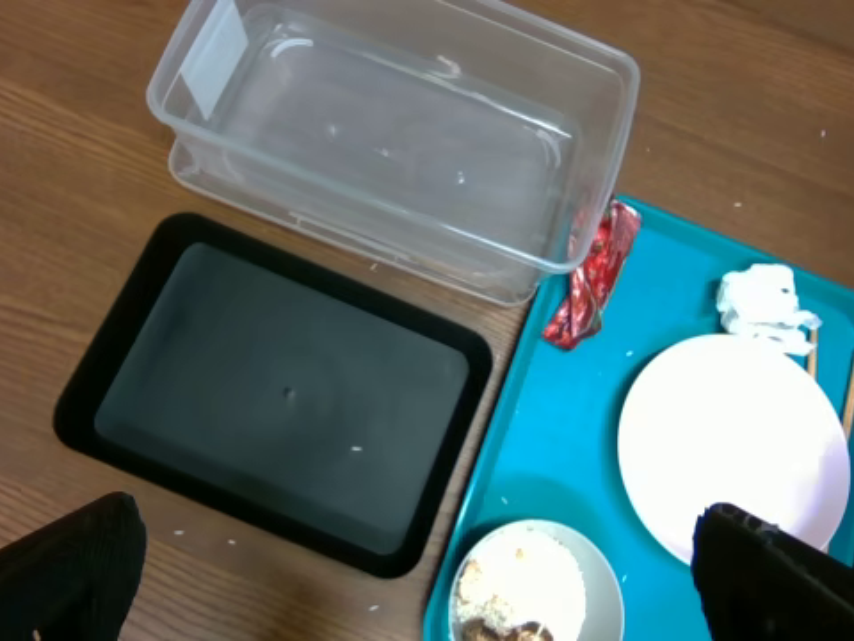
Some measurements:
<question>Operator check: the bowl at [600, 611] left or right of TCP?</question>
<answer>Right.</answer>
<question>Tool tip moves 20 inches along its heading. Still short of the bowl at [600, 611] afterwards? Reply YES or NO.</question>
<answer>NO.</answer>
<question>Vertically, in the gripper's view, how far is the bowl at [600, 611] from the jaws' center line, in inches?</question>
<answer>11.4 inches down.</answer>
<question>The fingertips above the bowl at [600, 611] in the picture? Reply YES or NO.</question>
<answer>YES.</answer>
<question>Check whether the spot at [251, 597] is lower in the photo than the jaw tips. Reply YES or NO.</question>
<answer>YES.</answer>
